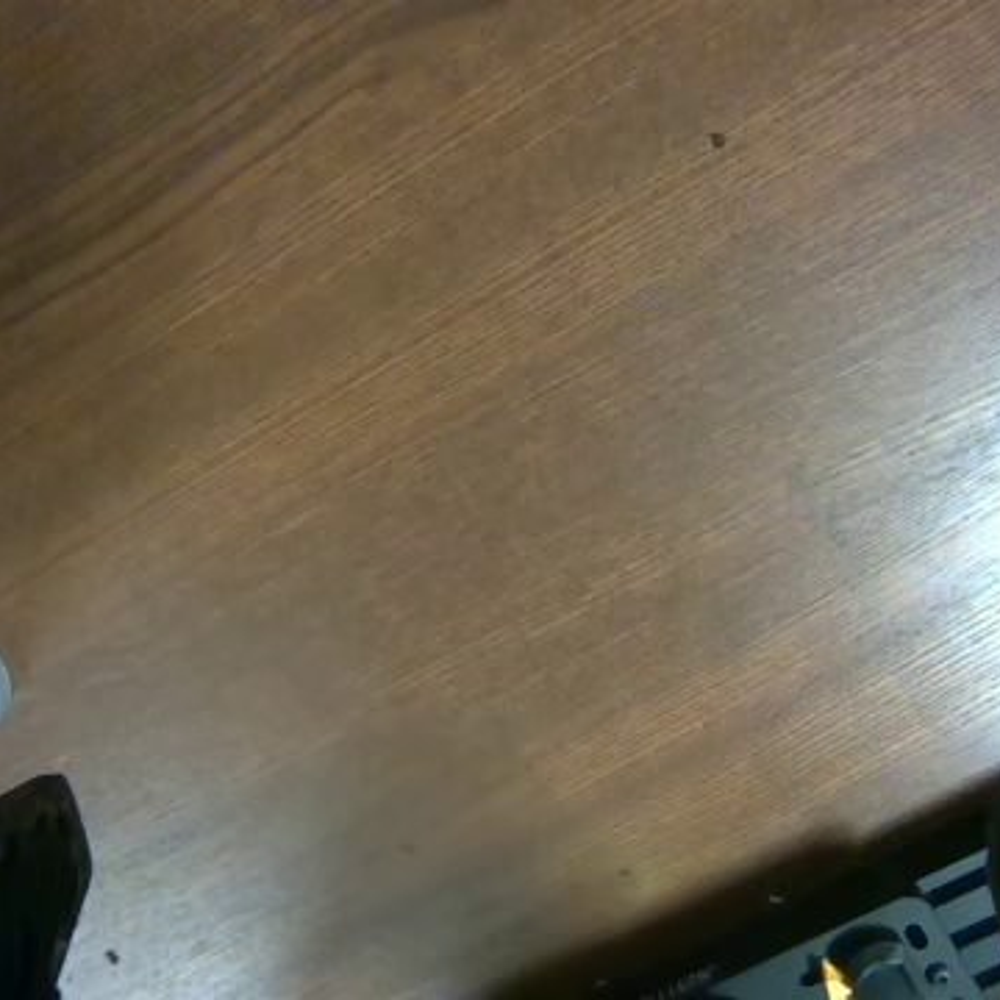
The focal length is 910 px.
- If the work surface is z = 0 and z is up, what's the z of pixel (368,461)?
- 0.0 centimetres
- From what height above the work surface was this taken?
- 29.8 centimetres
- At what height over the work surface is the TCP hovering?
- 21.3 centimetres
